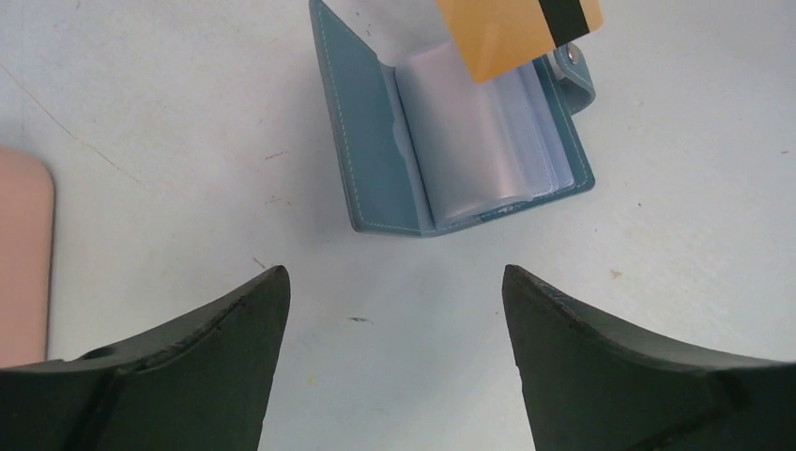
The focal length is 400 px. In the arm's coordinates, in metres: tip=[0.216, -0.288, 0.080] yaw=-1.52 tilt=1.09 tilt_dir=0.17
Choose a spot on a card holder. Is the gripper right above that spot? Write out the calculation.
Card holder: at (375, 141)
Spot straight below the gripper: (427, 284)
Offset right in the picture ~ -0.015 m
Offset up in the picture ~ 0.064 m
Picture right, in the arm's axes = (cos(yaw), sin(yaw)) = (cos(-1.52), sin(-1.52)) = (0.051, -0.999)
Picture up, in the arm's axes = (-sin(yaw), cos(yaw)) = (0.999, 0.051)
Move = offset right * picture right + offset up * picture up = -0.015 * (0.051, -0.999) + 0.064 * (0.999, 0.051) = (0.063, 0.018) m
Goal = tip + move = (0.216, -0.288) + (0.063, 0.018) = (0.279, -0.270) m
Length of the move = sqrt(0.063**2 + 0.018**2) = 0.066 m
Lined up (within 0.02 m)? 0.066 >= 0.02, so no
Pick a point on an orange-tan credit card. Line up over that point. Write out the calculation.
Orange-tan credit card: at (512, 33)
Spot straight below the gripper: (427, 284)
Offset right in the picture ~ 0.047 m
Offset up in the picture ~ 0.094 m
Picture right, in the arm's axes = (cos(yaw), sin(yaw)) = (cos(-1.52), sin(-1.52)) = (0.051, -0.999)
Picture up, in the arm's axes = (-sin(yaw), cos(yaw)) = (0.999, 0.051)
Move = offset right * picture right + offset up * picture up = 0.047 * (0.051, -0.999) + 0.094 * (0.999, 0.051) = (0.096, -0.042) m
Goal = tip + move = (0.216, -0.288) + (0.096, -0.042) = (0.312, -0.330) m
Length of the move = sqrt(0.096**2 + (-0.042)**2) = 0.105 m
Lined up to begin with (within 0.02 m)? 0.105 >= 0.02, so no
